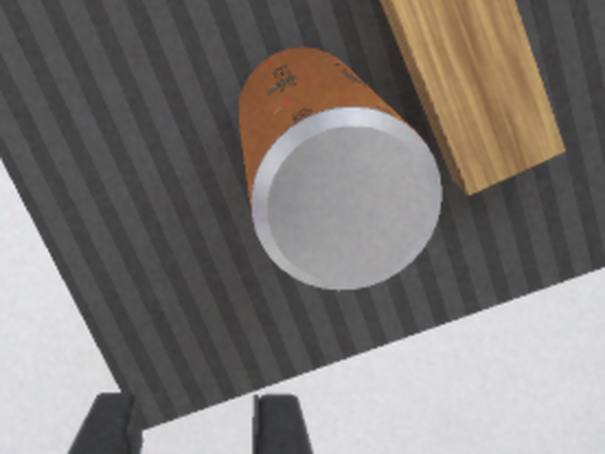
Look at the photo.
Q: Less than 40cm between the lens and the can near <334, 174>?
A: Yes.
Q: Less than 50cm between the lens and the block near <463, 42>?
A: Yes.
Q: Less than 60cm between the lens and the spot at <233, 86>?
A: Yes.
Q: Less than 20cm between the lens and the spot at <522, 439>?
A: No.
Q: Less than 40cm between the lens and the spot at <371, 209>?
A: Yes.
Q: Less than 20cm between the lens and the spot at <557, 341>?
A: No.
